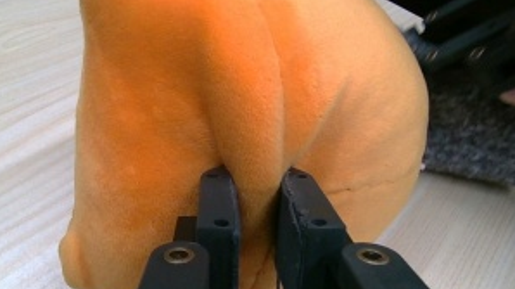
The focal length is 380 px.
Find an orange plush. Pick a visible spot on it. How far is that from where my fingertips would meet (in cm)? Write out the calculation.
Where the fingertips would meet: at (253, 205), depth ≈ 11.4 cm
Orange plush: at (244, 102), depth ≈ 8.6 cm
Forward = object depth - fingertip depth = 8.6 - 11.4 = -2.8 cm
Right of the fingertips ≈ -0.4 cm
Down from the fingertips ≈ -2.5 cm
Total distance = √(forward² + right² + down²) = √((-2.8)² + (-0.4)² + (-2.5)²) = 3.8 cm
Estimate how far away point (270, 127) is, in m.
0.089
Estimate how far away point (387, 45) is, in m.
0.100
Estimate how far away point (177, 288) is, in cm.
6.2
